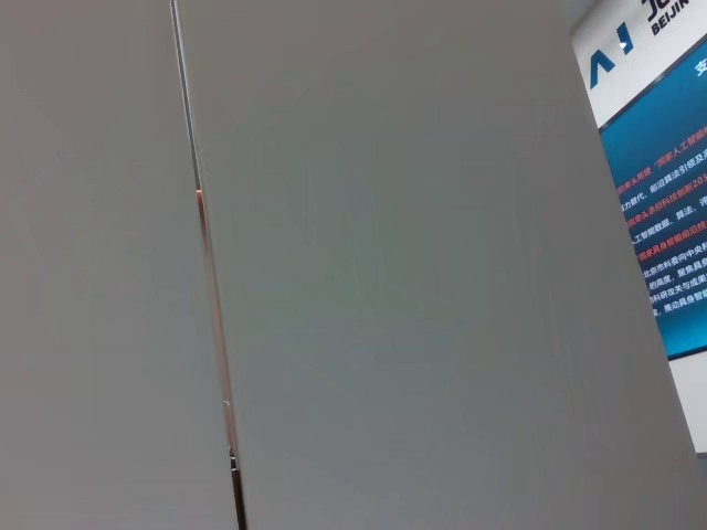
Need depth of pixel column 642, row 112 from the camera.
250.9 inches.

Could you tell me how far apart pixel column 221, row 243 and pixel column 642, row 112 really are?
261.7 inches.

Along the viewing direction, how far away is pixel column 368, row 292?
21.0 inches.

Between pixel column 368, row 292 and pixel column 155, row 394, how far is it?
7.0 inches.

